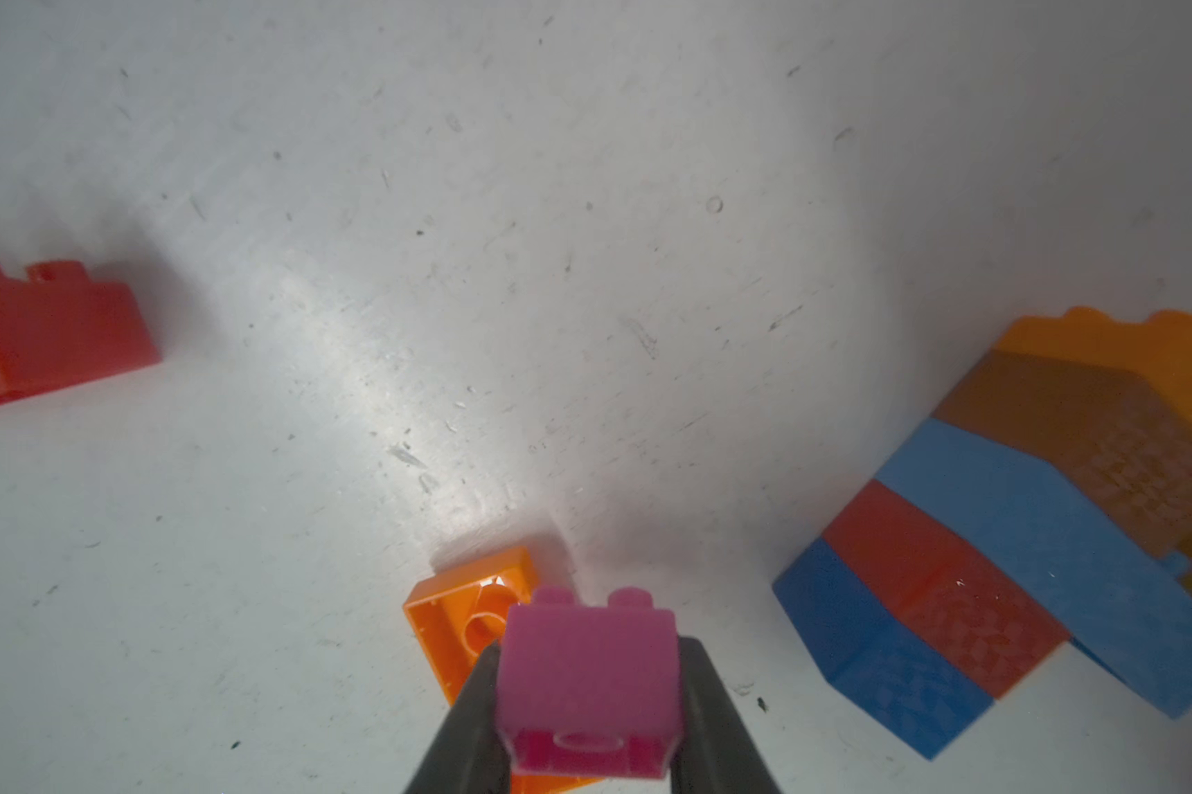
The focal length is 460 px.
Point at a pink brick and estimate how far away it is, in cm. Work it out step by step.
Pixel: (589, 717)
Edge pixels: (497, 678), (679, 683)
Size in the image = sqrt((679 - 497)**2 + (683 - 678)**2) = 182 px
True size ~ 2.9 cm
Distance from the camera = focal length * true size / size in the image = 460 * 2.9 / 182 = 7.3 cm
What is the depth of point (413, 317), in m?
0.111
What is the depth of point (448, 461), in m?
0.119
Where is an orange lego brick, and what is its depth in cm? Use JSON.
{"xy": [455, 608], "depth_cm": 12.4}
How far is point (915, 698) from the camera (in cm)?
9.4
